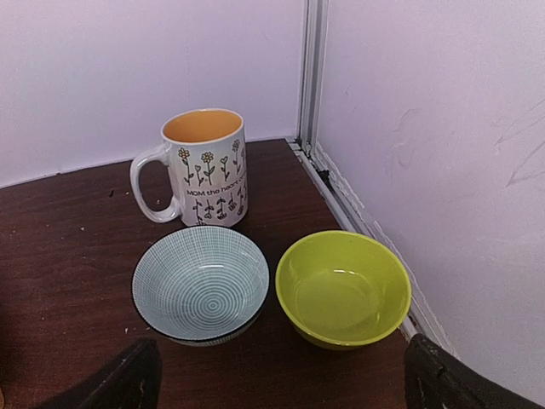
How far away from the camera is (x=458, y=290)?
235mm

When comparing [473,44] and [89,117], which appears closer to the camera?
[473,44]

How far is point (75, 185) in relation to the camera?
394mm

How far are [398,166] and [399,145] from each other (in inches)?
1.00

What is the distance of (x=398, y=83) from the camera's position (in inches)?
11.39

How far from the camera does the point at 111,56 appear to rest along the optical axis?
0.366 metres

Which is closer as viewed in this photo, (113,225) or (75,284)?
(75,284)

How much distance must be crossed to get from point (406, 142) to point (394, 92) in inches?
2.43

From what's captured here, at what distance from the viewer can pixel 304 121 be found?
53.0cm

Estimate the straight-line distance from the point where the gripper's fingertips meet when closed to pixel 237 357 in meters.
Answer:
0.152

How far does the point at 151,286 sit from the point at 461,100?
31.3 cm

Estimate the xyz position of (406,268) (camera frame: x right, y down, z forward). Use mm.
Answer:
(154, 78, 314)

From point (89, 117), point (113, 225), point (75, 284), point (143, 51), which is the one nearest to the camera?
point (75, 284)

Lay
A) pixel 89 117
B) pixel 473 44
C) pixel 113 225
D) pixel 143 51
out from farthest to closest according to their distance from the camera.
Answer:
pixel 89 117
pixel 143 51
pixel 113 225
pixel 473 44

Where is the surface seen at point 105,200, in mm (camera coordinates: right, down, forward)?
(-248, -3, 368)

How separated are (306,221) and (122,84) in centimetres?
36.3

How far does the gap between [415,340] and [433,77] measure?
0.822 feet

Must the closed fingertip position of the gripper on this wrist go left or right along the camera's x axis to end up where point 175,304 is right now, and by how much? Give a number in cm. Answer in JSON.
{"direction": "left", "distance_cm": 9.0}

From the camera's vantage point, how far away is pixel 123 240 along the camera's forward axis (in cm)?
31.2

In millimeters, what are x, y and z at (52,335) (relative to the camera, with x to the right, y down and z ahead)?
(-225, 133, 207)

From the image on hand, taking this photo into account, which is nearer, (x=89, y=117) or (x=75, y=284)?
(x=75, y=284)

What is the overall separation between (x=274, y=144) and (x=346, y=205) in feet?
0.557

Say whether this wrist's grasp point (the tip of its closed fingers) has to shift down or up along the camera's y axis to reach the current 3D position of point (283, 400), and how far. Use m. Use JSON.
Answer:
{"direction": "down", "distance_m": 0.100}

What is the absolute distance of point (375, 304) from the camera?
0.243 meters

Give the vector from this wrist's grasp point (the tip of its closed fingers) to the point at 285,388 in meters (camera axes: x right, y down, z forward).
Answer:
(0.005, 0.094, 0.107)

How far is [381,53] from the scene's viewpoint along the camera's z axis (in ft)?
1.009

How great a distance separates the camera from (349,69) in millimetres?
388
